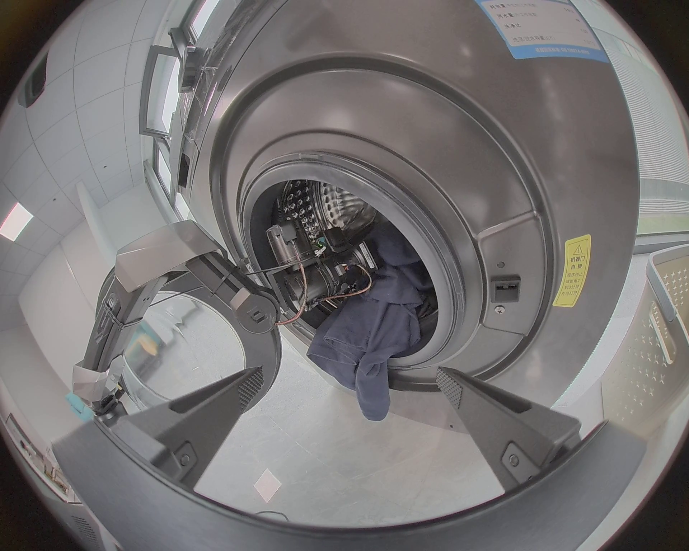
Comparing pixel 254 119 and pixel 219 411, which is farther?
pixel 254 119

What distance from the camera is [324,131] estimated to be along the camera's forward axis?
0.377 ft

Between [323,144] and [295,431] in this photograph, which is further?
[295,431]

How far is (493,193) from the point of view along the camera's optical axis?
0.084 metres

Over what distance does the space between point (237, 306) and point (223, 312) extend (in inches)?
6.29

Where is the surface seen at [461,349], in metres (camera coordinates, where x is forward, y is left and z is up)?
(0.170, -0.122, -0.078)

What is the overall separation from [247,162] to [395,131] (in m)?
0.166

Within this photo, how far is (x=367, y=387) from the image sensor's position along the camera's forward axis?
262 mm

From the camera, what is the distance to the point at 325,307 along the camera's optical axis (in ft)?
1.278

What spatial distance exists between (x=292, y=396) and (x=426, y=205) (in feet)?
2.697

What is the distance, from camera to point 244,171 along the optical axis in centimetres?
18.5

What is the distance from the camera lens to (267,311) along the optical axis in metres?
0.221

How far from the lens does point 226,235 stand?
1.007 feet

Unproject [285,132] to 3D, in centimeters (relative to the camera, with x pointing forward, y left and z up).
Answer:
(12.9, 5.0, 12.1)

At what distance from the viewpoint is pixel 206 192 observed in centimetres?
25.4

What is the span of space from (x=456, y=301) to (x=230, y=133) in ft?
0.918

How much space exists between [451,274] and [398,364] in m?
0.186

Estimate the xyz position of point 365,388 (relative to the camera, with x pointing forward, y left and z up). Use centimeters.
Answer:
(26.2, -3.0, -17.5)

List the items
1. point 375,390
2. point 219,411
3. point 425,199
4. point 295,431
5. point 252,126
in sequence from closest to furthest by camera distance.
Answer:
point 219,411 < point 425,199 < point 252,126 < point 375,390 < point 295,431

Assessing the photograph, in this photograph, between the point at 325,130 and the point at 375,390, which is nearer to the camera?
the point at 325,130

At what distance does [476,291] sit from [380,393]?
228mm

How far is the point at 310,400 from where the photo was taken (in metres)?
0.619

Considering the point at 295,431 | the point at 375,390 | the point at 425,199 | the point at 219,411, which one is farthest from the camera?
the point at 295,431
